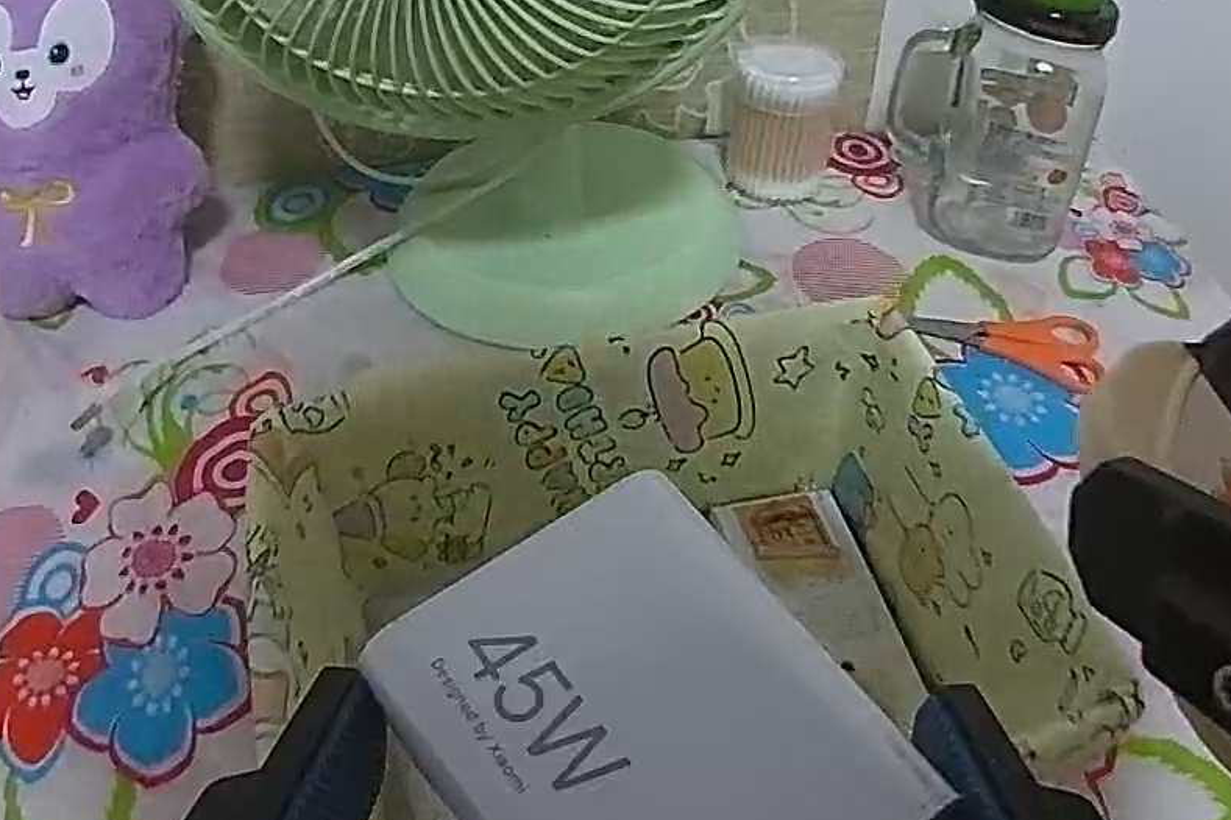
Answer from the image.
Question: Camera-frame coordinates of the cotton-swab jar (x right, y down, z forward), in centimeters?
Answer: [7.4, -16.1, 46.5]

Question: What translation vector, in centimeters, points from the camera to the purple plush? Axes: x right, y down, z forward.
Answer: [-25.9, -14.9, 36.7]

